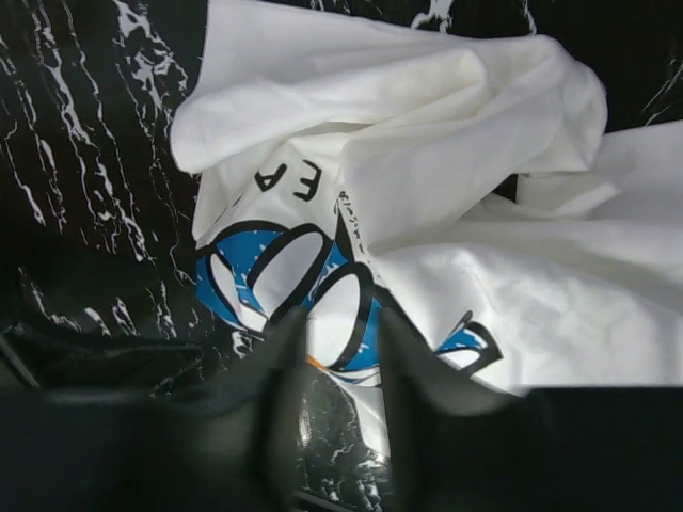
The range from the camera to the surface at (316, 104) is 0.207 m.
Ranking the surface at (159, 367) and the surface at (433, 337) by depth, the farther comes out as the surface at (159, 367).
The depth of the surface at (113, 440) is 0.032 m.
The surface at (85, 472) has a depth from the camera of 0.030 m.
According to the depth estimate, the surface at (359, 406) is 0.324 m from the camera.
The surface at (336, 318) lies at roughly 0.218 m from the camera.
